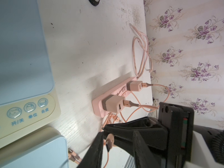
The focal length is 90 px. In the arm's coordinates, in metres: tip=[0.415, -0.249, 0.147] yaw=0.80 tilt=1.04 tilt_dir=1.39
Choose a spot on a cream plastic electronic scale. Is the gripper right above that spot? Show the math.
Cream plastic electronic scale: at (19, 65)
Where the gripper would land: (58, 113)
Error right in the picture ≈ -0.056 m
Error up in the picture ≈ 0.071 m
Picture right, in the arm's axes = (cos(yaw), sin(yaw)) = (cos(0.80), sin(0.80)) = (0.697, 0.717)
Picture up, in the arm's axes = (-sin(yaw), cos(yaw)) = (-0.717, 0.697)
Move = error right * picture right + error up * picture up = -0.056 * (0.697, 0.717) + 0.071 * (-0.717, 0.697) = (-0.090, 0.009) m
New position = tip + move = (0.415, -0.249) + (-0.090, 0.009) = (0.325, -0.240) m
Distance to move = sqrt((-0.090)^2 + 0.009^2) = 0.090 m
Lined up (within 0.02 m)? 0.090 >= 0.02, so no
